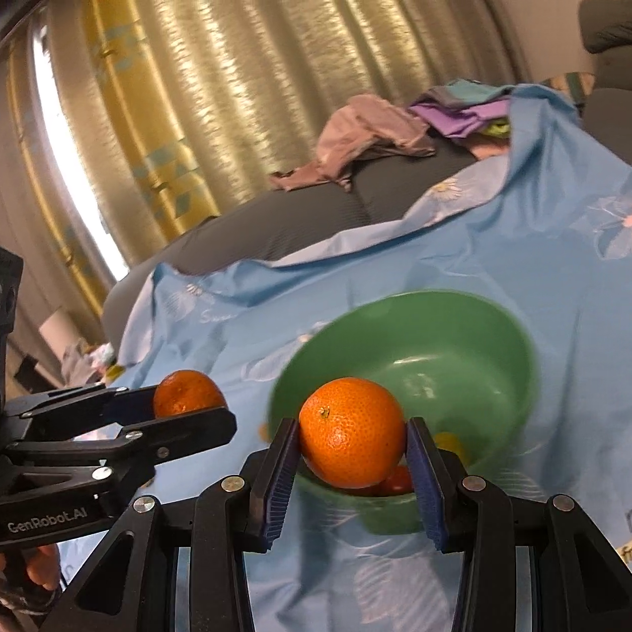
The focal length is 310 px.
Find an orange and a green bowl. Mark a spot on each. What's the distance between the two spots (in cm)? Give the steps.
Orange: at (350, 423), depth: about 10.6 cm
Green bowl: at (451, 355), depth: about 29.0 cm
Offset in the image plane: about 9.7 cm
Depth offset = 29.0 - 10.6 = 18.4 cm
Total distance = sqrt(offset in the image plane^2 + depth offset^2) = sqrt(9.7^2 + 18.4^2) = 20.8 cm
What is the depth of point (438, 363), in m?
0.296
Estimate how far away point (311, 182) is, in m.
0.603
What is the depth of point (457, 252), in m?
0.458
